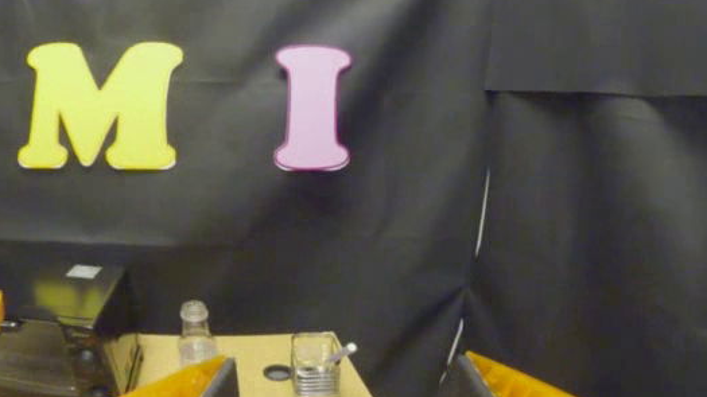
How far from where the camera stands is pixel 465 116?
103.5cm

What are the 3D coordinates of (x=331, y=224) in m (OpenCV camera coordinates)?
(-0.048, 0.066, 0.980)

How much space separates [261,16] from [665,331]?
108.9 centimetres

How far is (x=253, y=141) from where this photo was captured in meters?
0.903

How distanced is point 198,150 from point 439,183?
0.563 m

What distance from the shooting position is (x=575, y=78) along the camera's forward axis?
31.23 inches

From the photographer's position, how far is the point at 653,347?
1.933ft

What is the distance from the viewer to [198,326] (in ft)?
1.881

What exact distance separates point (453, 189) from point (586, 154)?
0.355 m

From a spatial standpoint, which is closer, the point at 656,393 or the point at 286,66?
the point at 656,393

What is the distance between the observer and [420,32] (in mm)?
1000

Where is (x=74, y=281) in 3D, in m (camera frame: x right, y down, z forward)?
(-0.430, 0.147, 0.561)

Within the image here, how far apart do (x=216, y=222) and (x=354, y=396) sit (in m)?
0.495

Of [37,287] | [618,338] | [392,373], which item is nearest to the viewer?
[37,287]

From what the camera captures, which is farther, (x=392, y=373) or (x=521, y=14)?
(x=392, y=373)

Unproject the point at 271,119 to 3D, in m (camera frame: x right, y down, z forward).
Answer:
(-0.177, -0.194, 0.911)

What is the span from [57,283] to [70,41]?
60.0cm

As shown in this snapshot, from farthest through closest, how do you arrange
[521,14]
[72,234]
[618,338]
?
[521,14], [72,234], [618,338]

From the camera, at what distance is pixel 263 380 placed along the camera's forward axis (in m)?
0.665

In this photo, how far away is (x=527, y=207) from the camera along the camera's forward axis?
931 millimetres

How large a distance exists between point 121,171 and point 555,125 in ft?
3.052

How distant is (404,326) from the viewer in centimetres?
106.1
